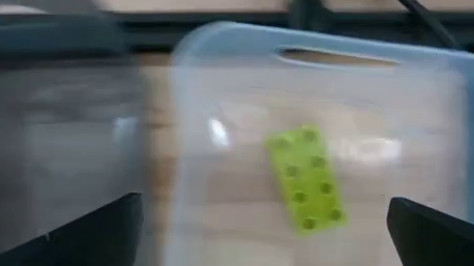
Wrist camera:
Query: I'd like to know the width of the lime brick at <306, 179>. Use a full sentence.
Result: A grasp on the lime brick at <306, 179> requires a jaw opening of about 3.4 centimetres.
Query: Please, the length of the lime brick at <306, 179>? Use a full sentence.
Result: End to end, the lime brick at <306, 179> spans about 6.4 centimetres.
